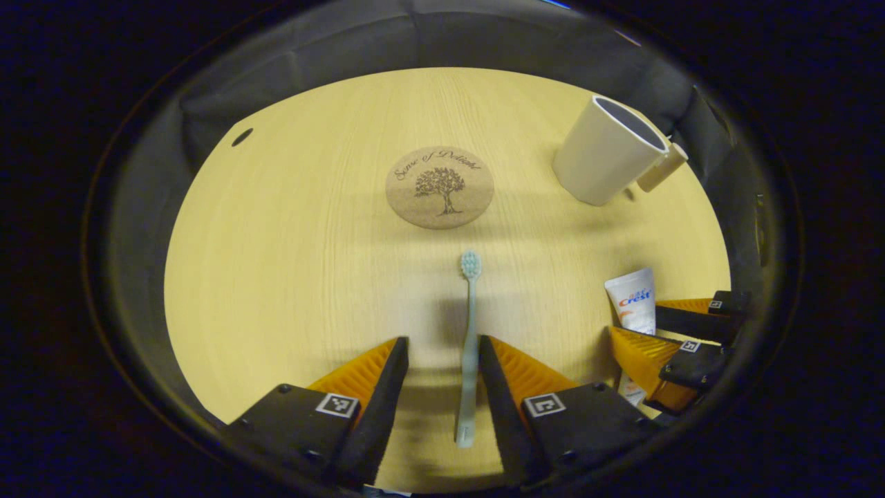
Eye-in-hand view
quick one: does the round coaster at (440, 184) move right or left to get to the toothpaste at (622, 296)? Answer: Right
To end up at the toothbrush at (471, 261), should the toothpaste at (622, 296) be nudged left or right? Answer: Left
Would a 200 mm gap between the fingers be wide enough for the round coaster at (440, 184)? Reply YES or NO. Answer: YES
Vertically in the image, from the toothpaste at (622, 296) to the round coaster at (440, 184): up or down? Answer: Up
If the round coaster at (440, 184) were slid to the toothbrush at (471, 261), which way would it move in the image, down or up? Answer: Down
